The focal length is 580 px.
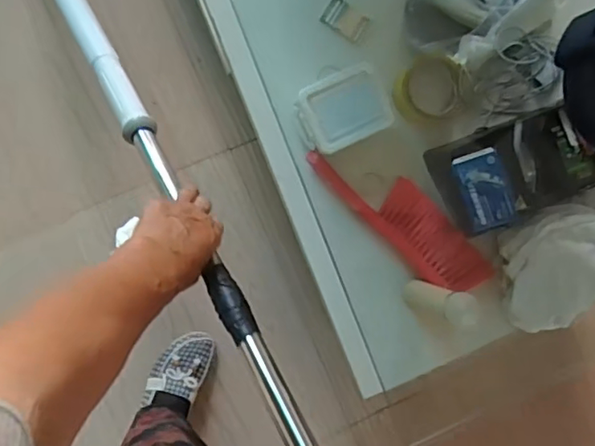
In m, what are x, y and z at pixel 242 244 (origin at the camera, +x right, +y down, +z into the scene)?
(-0.108, 0.042, 1.155)

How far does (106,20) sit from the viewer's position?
110.8 centimetres

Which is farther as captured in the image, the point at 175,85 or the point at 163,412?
the point at 175,85

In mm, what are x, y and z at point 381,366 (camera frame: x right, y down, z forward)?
(121, 209, 845)

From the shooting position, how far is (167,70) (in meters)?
1.117

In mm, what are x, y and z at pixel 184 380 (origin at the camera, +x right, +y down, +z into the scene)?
(-206, 287, 1060)

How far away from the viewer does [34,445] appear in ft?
0.847

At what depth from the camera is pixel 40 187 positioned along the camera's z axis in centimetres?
106.8

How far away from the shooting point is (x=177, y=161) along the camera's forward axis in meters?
1.127

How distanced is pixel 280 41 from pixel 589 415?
1.012 m

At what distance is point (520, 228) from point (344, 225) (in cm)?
27.0

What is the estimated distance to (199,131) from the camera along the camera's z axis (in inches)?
44.07

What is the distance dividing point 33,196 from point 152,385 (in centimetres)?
40.9

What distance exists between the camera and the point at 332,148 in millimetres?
807

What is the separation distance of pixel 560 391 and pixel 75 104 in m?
1.129

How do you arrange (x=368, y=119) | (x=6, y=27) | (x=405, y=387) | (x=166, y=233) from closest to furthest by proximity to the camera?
(x=166, y=233), (x=368, y=119), (x=6, y=27), (x=405, y=387)

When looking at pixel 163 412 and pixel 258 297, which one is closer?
pixel 163 412

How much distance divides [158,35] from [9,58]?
0.884 feet

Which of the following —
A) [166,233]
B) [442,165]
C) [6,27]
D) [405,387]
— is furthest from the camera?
[405,387]

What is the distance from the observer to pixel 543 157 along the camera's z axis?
2.864ft

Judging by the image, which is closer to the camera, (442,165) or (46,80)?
(442,165)

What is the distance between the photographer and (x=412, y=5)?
0.884 meters

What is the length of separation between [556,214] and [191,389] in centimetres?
68.9
